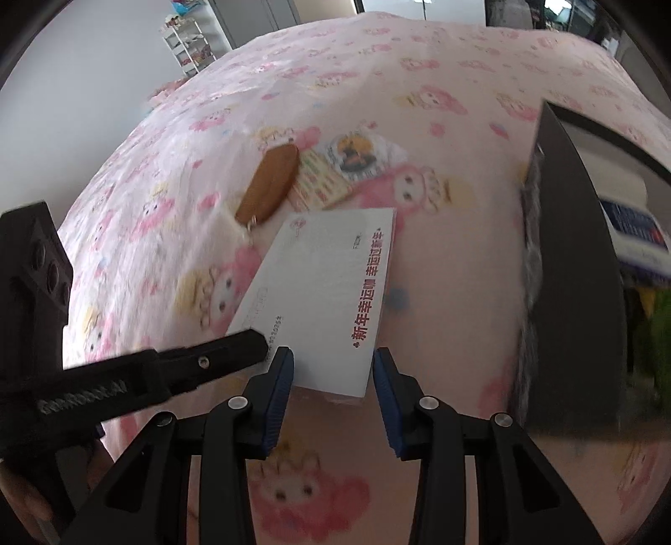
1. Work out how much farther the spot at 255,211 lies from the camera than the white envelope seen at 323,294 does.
Approx. 74 mm
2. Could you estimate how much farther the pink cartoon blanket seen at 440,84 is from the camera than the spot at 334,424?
Approx. 137 mm
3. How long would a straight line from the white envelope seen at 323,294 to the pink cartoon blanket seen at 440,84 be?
Approx. 379 mm
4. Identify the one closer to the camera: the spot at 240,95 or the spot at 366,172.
The spot at 366,172
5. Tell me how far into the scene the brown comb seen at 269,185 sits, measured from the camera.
Approx. 237 mm
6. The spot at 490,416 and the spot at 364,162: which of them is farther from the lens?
The spot at 364,162
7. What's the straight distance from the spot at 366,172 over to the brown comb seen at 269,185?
Approx. 96 mm
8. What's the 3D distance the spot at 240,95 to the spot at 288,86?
Approx. 112 mm
